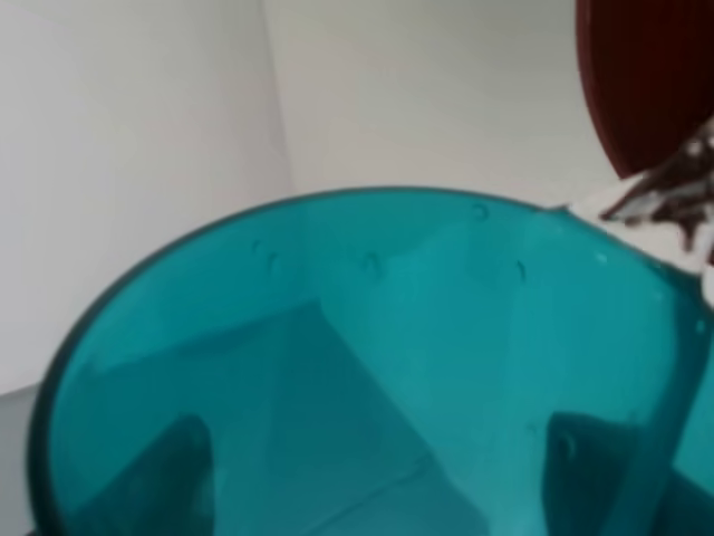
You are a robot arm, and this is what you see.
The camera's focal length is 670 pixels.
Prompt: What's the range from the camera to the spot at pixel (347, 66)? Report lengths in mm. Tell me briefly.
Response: Looks like 456 mm.

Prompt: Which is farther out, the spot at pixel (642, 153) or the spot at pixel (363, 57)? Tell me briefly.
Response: Probably the spot at pixel (363, 57).

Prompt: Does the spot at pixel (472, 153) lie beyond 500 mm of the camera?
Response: No

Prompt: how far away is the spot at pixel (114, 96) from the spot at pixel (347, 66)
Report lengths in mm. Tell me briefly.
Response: About 211 mm.

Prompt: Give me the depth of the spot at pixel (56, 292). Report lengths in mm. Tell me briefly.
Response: 603 mm, roughly.

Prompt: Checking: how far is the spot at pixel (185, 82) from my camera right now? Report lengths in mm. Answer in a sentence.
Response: The depth is 577 mm.

